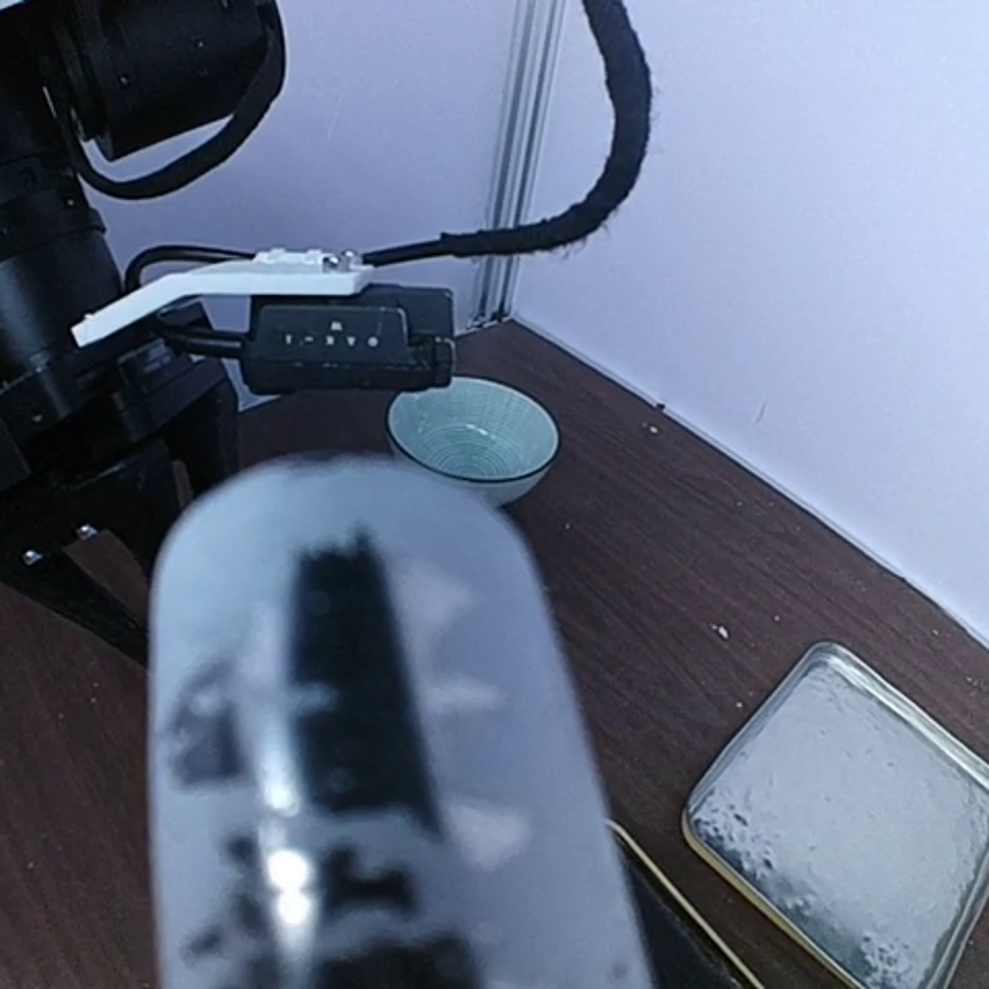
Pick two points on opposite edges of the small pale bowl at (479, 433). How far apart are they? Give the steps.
Actual size ≈ 10.8 cm
Opposite edges: (400, 396), (548, 468)
Size in pixels = sqrt((548 - 400)^2 + (468 - 396)^2) = 165 px
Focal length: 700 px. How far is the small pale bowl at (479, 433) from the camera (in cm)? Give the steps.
Distance = focal length * actual size / size in pixels = 700 * 10.8 / 165 = 45.8 cm
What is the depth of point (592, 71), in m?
0.54
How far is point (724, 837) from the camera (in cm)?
30.4
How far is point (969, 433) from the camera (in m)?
0.41
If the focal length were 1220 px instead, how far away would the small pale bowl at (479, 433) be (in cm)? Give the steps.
Distance = focal length * actual size / size in pixels = 1220 * 10.8 / 165 = 79.9 cm
